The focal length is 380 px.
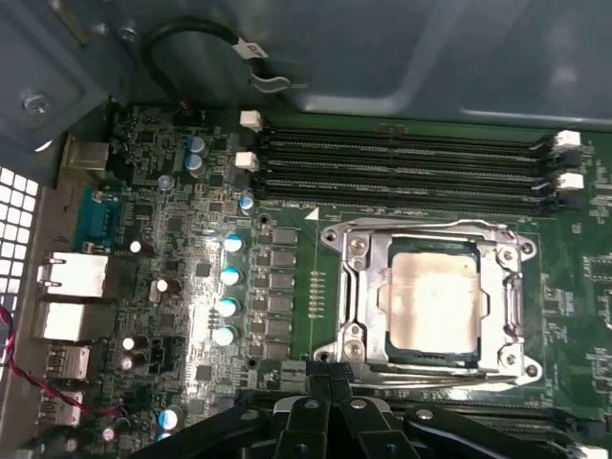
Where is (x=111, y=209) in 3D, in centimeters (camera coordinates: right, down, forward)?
(-9.3, -1.2, 18.0)

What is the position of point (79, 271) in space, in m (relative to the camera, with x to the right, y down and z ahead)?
(-0.090, 0.015, 0.150)

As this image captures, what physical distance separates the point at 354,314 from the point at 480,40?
120 millimetres

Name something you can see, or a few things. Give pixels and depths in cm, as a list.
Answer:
- cpu (431, 304): 16.9 cm
- green motherboard (287, 206): 18.5 cm

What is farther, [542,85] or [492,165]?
[492,165]

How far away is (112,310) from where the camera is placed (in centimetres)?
17.0

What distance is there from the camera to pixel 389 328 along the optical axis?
0.17 metres

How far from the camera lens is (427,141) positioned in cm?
18.9

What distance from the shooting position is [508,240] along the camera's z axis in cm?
17.9

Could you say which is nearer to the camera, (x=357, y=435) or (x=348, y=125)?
(x=357, y=435)

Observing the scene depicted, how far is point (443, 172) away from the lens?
18.8 centimetres

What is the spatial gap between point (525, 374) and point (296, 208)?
130mm

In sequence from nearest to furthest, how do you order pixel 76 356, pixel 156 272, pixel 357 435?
pixel 357 435 < pixel 76 356 < pixel 156 272

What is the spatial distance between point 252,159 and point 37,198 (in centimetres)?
8.7

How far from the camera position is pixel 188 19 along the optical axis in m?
0.14

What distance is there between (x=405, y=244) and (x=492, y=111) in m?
0.08

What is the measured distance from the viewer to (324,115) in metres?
0.19

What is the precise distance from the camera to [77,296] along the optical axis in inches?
5.92
